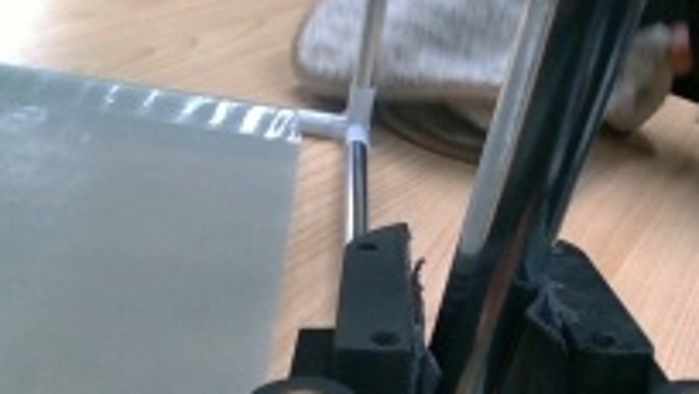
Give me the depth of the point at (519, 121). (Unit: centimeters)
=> approximately 8 centimetres
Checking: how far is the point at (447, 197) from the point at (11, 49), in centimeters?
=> approximately 23 centimetres
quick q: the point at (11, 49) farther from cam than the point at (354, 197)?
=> yes
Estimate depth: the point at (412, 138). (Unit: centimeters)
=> approximately 37 centimetres
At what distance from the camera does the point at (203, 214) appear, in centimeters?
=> approximately 29 centimetres
